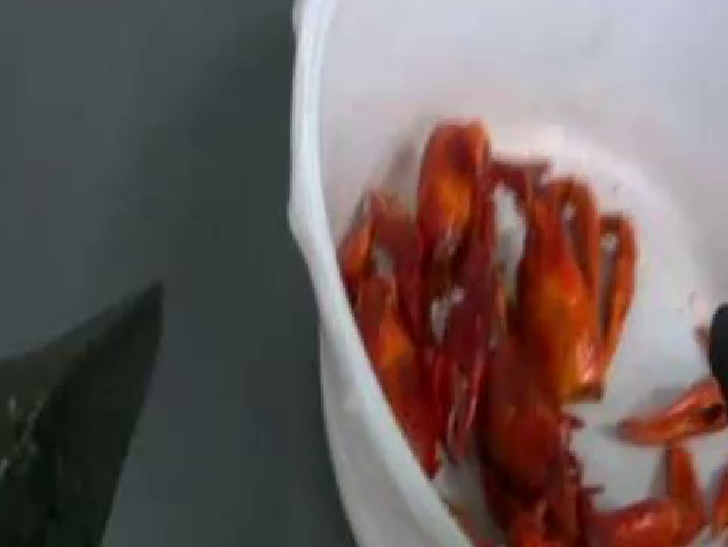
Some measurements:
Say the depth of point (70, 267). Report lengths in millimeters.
236 mm.
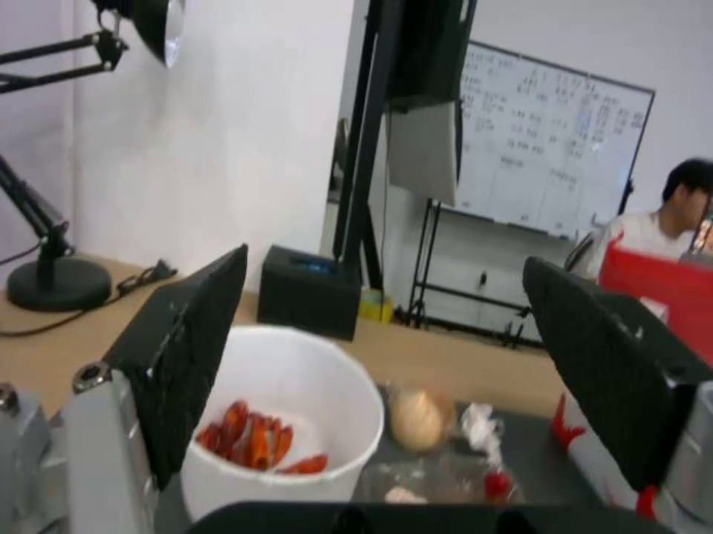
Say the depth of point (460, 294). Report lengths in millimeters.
3062 mm.
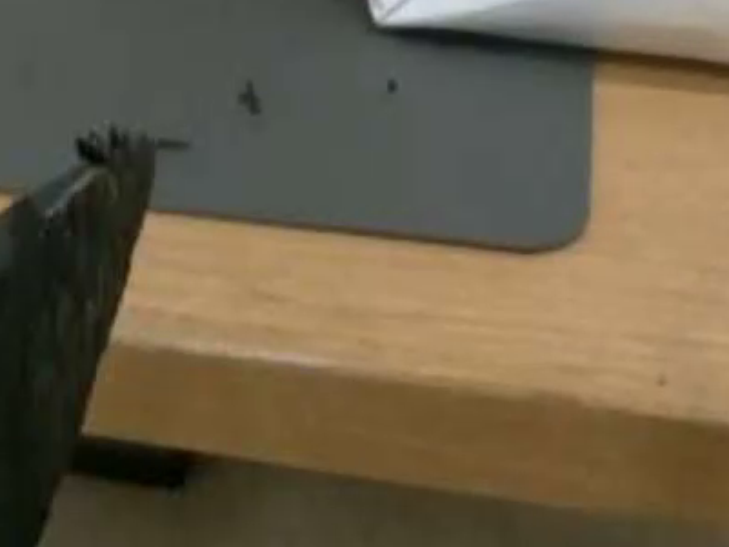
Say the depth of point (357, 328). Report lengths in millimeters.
203 mm.
